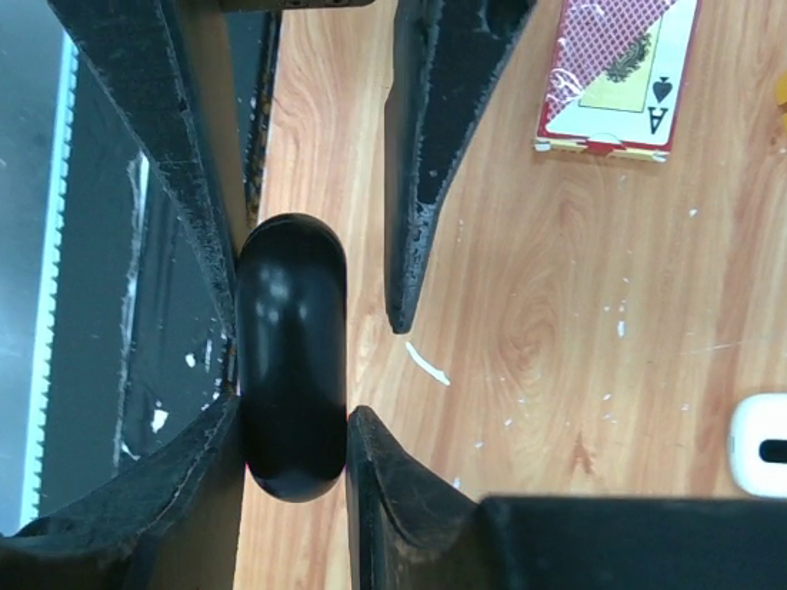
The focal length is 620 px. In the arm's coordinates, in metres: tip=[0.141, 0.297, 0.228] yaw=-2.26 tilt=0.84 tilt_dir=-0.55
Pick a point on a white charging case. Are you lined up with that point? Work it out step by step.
White charging case: at (782, 425)
Where the gripper would land if lowered straight down: (295, 413)
Error right in the picture: about 0.206 m
Error up in the picture: about -0.033 m
Picture right, in the arm's axes = (cos(yaw), sin(yaw)) = (cos(-2.26), sin(-2.26)) = (-0.636, -0.772)
Picture up, in the arm's axes = (-sin(yaw), cos(yaw)) = (0.772, -0.636)
Move = error right * picture right + error up * picture up = 0.206 * (-0.636, -0.772) + (-0.033) * (0.772, -0.636) = (-0.156, -0.138) m
Goal = tip + move = (0.141, 0.297) + (-0.156, -0.138) = (-0.015, 0.159) m
Distance to move = sqrt((-0.156)^2 + (-0.138)^2) = 0.208 m
Lined up (within 0.02 m)? 0.208 >= 0.02, so no
